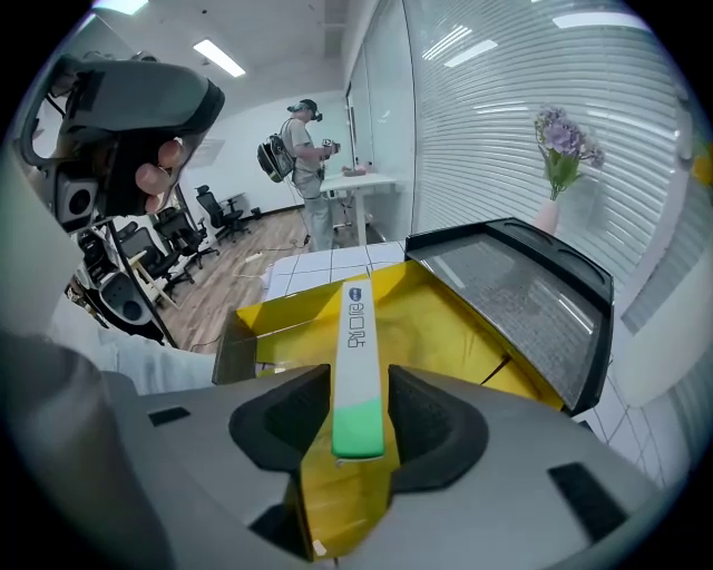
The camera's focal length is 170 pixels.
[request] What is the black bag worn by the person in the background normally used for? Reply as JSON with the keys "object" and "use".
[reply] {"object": "backpack", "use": "carrying belongings on the back"}
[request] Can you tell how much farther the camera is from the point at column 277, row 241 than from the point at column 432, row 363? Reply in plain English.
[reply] 217.5 centimetres more distance.
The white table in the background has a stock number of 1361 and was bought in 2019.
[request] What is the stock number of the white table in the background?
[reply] 1361
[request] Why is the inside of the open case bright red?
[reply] It isn't red; it's yellow.
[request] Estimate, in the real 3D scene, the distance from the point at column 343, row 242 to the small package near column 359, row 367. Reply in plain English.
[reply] Straight line: 206.6 centimetres.
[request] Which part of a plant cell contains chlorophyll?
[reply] The chloroplast
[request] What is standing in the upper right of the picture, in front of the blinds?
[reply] It is a vase holding purple flowers.
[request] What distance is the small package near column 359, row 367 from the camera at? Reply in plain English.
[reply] The camera is 8.0 centimetres from the small package near column 359, row 367.
